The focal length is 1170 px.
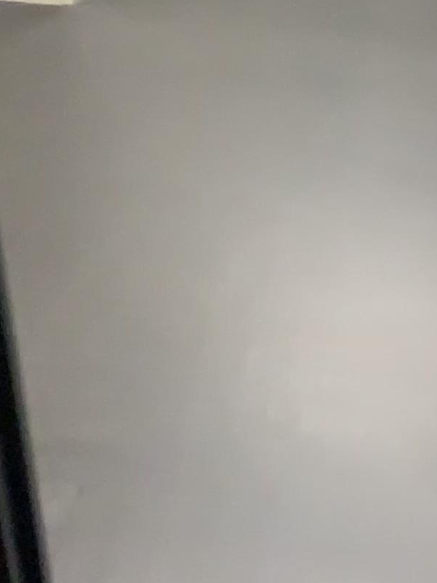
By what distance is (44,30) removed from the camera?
3.33 meters

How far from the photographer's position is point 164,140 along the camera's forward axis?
281 centimetres

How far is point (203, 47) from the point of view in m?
3.21

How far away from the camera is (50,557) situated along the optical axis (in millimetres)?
1800

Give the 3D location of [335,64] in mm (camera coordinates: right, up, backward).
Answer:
(313, 612, -3126)

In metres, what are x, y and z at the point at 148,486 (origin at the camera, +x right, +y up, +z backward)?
(-0.11, -0.31, -1.92)

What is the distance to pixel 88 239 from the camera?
250 cm

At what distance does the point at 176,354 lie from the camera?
2.18 m

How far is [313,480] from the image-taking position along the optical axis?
192 cm

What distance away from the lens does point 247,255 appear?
243cm

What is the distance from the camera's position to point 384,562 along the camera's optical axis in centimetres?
178
